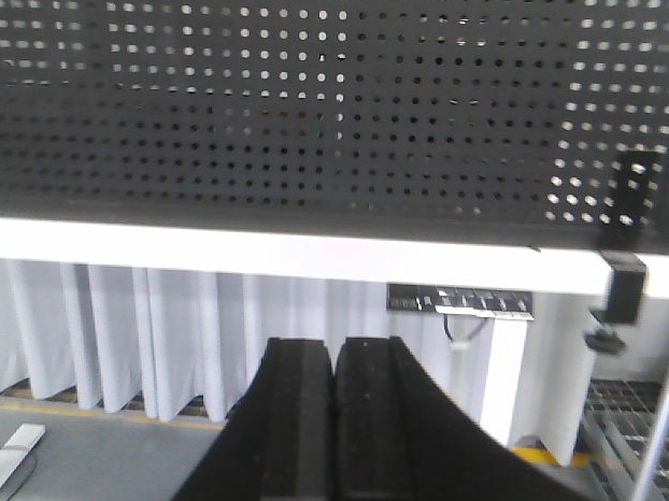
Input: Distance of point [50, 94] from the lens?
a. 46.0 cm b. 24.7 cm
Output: a
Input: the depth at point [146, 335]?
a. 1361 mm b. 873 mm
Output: a
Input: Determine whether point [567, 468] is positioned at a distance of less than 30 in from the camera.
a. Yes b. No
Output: b
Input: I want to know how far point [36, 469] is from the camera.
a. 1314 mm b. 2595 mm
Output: a
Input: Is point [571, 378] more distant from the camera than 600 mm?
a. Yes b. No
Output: a
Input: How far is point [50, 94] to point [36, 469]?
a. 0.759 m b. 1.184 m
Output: b
